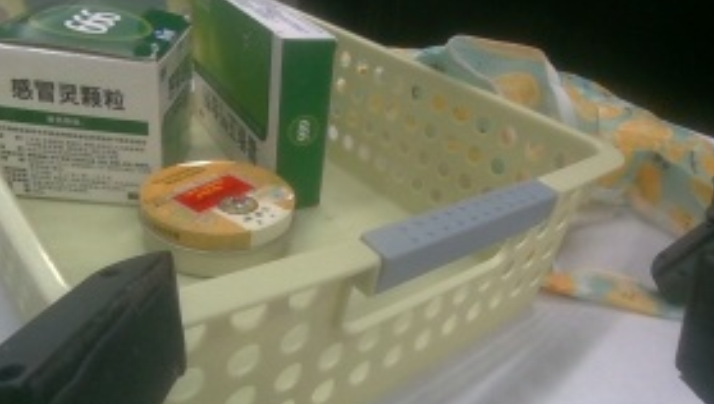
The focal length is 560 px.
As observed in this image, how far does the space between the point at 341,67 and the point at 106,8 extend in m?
0.129

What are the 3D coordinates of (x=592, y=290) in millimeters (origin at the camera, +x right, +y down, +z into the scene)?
(121, 45, 279)

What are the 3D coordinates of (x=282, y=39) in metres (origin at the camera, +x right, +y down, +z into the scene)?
(-0.033, -0.073, 0.256)

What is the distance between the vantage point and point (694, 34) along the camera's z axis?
730mm

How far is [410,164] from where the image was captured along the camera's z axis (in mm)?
310

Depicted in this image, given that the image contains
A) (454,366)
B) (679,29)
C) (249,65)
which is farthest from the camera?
(679,29)

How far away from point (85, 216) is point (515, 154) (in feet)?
0.678

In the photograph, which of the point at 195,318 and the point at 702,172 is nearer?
the point at 195,318

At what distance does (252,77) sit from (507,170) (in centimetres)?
13.8

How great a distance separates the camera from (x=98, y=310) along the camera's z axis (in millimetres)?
72

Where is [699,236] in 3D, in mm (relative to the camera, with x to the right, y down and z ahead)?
(179, 18, 281)

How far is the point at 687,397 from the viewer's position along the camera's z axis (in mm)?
221

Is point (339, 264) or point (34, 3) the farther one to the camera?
point (34, 3)

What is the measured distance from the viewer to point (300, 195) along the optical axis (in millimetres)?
303

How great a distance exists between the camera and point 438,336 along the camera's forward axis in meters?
0.203

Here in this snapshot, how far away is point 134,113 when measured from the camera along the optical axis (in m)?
0.261

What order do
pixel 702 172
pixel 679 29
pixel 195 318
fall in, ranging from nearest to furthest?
pixel 195 318 → pixel 702 172 → pixel 679 29

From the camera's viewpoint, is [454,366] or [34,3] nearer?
[454,366]

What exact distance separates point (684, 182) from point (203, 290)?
1.148ft

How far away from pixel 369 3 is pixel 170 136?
1193 mm

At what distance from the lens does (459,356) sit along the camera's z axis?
224mm

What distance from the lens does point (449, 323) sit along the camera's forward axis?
8.03 inches

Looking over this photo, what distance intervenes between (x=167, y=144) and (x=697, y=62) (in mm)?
720
